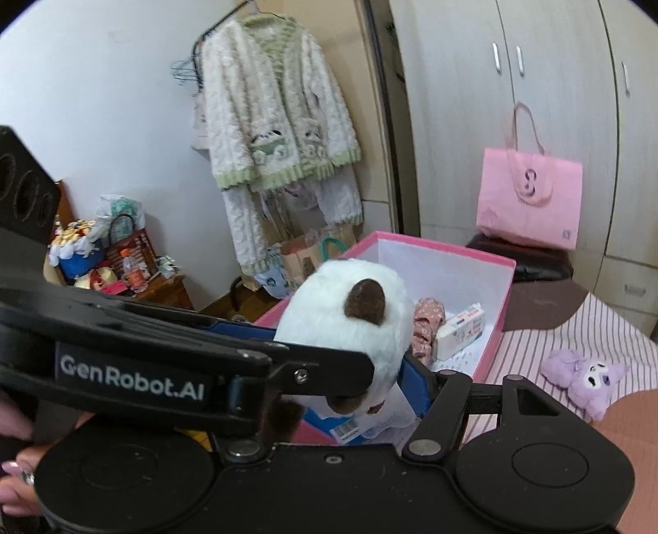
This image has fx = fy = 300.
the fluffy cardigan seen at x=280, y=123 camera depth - 34.9 inches
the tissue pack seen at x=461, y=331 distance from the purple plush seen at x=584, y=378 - 6.6 inches
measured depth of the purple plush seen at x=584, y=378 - 9.5 inches
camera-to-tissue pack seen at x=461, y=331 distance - 13.6 inches
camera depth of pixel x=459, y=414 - 2.7 inches
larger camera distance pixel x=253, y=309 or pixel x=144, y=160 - Pixel x=253, y=309
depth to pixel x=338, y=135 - 40.2 inches
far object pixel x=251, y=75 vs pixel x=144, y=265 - Pixel x=144, y=265
